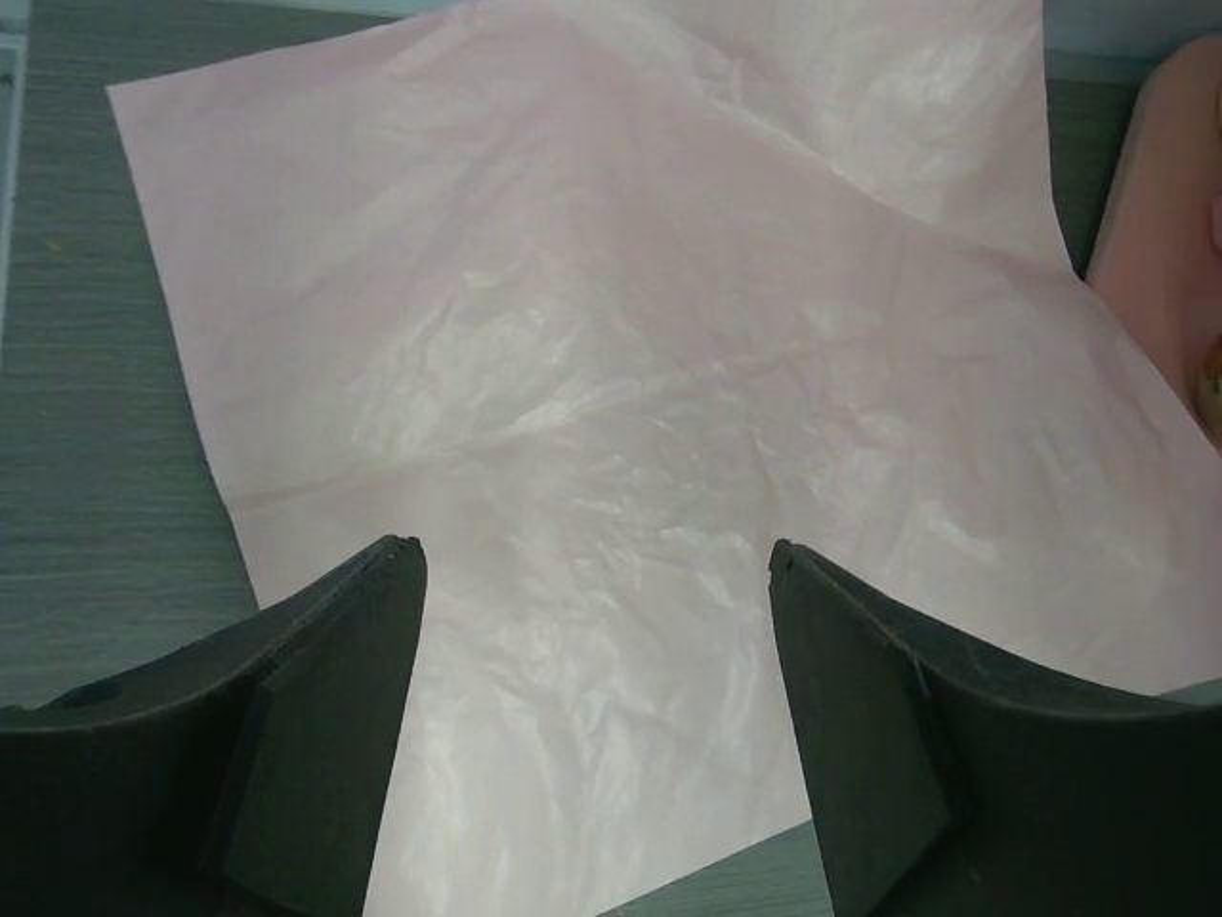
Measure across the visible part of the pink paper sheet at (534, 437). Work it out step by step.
Real size ≈ 54.2 cm
Edge pixels: (241, 540), (1063, 252)
Size in pixels = sqrt((1063 - 241)^2 + (540 - 252)^2) = 871 px
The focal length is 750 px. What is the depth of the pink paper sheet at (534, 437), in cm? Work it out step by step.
Depth = focal length * real size / size in pixels = 750 * 54.2 / 871 = 46.7 cm
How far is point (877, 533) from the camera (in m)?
0.458
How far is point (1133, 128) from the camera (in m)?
0.528
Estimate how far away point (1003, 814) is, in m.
0.064
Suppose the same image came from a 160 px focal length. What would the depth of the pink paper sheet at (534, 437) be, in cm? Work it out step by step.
Depth = focal length * real size / size in pixels = 160 * 54.2 / 871 = 10.0 cm
